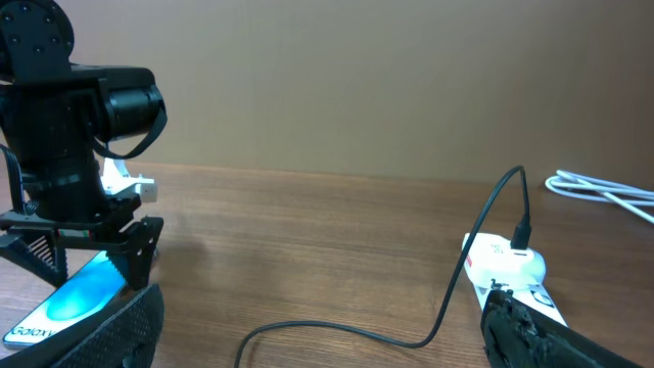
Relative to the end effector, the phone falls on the left.
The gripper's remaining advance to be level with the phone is 199 mm.
